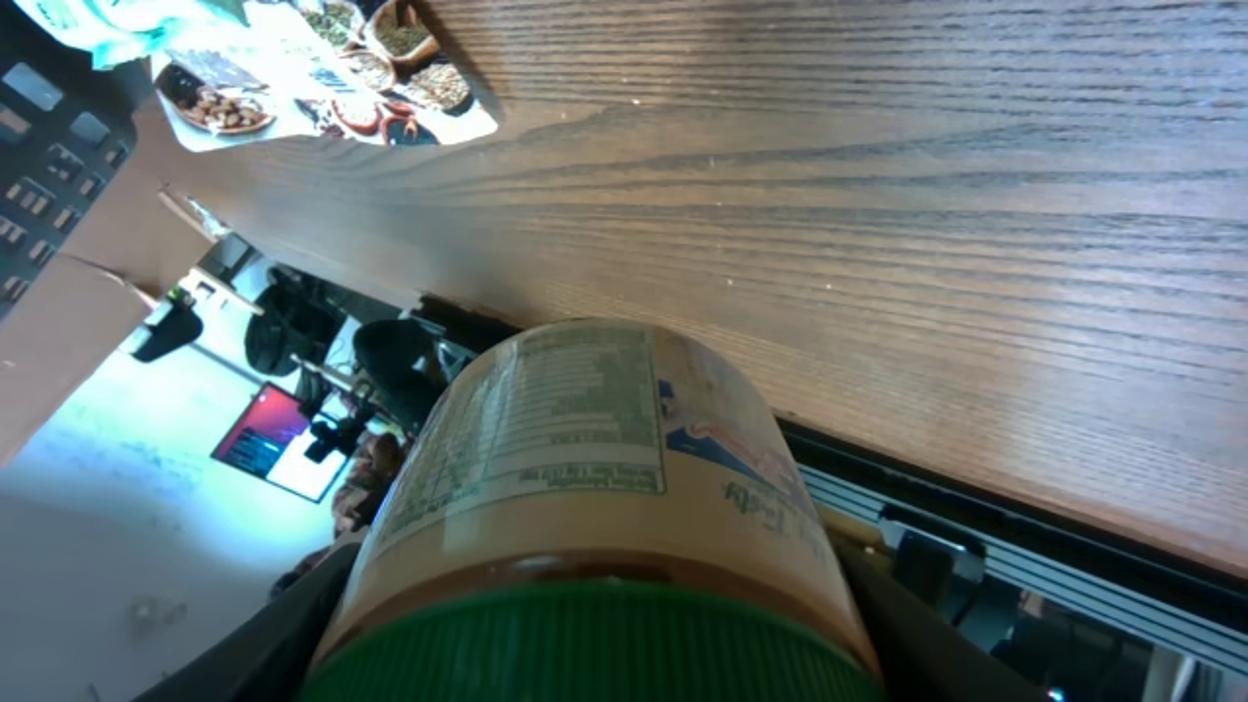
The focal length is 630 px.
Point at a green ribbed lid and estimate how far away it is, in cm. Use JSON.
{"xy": [582, 640], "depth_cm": 5.6}
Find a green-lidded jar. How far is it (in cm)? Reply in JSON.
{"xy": [595, 564], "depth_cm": 6.2}
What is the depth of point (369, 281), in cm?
57.7
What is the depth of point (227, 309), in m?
3.883
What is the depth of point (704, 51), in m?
0.146
